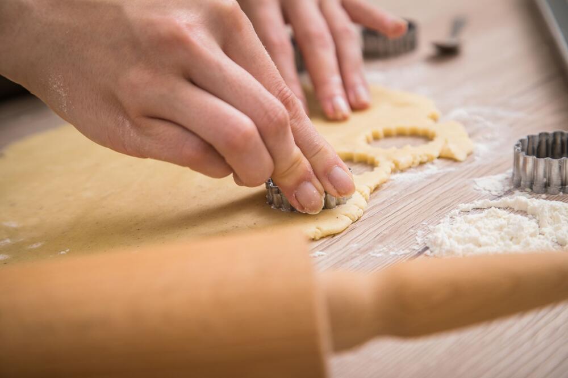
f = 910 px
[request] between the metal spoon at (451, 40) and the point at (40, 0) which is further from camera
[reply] For the metal spoon at (451, 40) versus the point at (40, 0), the deeper object is the metal spoon at (451, 40).
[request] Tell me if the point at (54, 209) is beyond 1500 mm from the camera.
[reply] No.
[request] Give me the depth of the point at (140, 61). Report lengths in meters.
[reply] The estimated depth of the point at (140, 61) from the camera is 0.654 m.
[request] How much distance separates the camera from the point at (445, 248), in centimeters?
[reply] The point at (445, 248) has a depth from the camera of 63.9 cm.
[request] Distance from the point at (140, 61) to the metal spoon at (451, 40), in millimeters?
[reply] Measured point to point, the metal spoon at (451, 40) and the point at (140, 61) are 504 mm apart.
